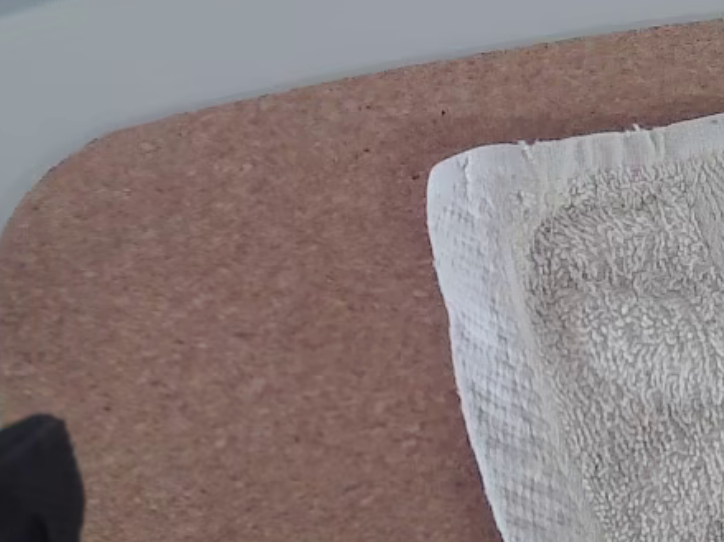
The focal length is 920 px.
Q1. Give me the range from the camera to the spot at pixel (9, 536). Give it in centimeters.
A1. 8.8 cm

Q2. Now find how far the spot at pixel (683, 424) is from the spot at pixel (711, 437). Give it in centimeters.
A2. 0.7 cm

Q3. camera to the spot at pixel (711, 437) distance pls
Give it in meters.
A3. 0.174 m

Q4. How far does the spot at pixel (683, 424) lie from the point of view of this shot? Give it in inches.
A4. 6.9 in

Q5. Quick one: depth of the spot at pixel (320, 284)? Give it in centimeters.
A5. 18.5 cm

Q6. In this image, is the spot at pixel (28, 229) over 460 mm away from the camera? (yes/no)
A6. no

